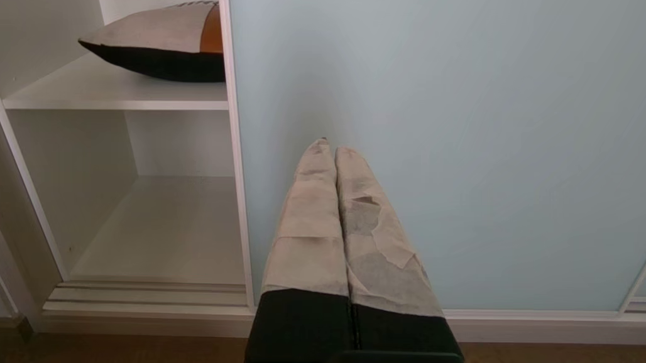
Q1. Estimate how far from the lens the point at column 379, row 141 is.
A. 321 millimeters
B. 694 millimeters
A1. B

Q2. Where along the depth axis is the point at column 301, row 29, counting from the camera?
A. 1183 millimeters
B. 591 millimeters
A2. B

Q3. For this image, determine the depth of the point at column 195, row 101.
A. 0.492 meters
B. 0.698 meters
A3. B

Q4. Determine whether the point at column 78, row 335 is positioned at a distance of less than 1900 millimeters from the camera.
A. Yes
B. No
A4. A

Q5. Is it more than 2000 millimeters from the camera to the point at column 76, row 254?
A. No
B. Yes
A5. A

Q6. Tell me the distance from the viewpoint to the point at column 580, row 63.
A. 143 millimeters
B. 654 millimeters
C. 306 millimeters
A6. B

